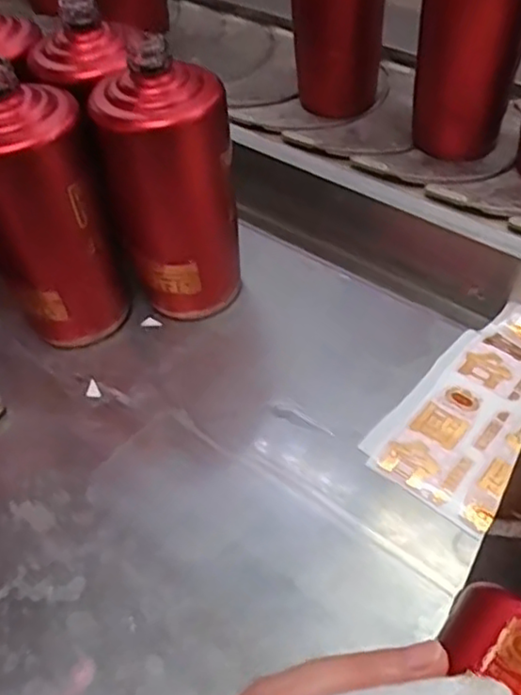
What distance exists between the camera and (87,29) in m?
0.454

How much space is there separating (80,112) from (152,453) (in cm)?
21.6

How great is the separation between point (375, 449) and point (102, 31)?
334 mm

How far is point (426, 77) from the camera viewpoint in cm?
54.8

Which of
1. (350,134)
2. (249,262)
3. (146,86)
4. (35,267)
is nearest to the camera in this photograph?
(146,86)

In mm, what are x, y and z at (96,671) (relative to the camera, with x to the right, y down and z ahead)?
(-82, 162, 344)

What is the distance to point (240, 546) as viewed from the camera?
1.249 ft

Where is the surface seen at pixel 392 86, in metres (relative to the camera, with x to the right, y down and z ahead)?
(0.135, -0.265, 0.666)

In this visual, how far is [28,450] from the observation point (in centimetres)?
44.3

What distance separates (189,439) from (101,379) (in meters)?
0.088

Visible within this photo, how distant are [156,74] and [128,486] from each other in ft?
0.822

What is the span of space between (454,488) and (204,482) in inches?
5.95

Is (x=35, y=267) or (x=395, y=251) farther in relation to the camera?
(x=395, y=251)

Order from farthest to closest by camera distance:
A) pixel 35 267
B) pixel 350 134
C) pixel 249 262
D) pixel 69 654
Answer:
pixel 350 134 → pixel 249 262 → pixel 35 267 → pixel 69 654

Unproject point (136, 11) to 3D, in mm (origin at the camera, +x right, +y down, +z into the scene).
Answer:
(-140, -382, 759)

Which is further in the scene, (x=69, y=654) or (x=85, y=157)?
(x=85, y=157)

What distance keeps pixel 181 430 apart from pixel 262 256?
15.9 centimetres

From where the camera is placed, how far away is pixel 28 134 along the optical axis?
396 millimetres

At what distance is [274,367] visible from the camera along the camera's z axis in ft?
1.530

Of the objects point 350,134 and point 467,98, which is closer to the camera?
point 467,98

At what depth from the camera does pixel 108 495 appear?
1.365 feet

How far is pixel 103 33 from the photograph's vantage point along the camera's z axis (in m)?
0.456

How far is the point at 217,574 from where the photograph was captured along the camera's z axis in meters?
0.371
